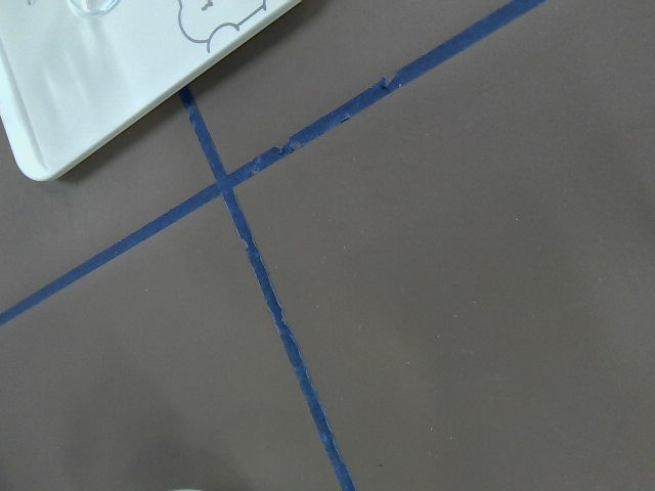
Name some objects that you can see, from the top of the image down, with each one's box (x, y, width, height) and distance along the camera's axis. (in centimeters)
- white plastic tray: [0, 0, 300, 180]; 38.5 cm
- blue tape: [229, 0, 318, 186]; 26.4 cm
- blue tape: [180, 87, 175, 404]; 31.9 cm

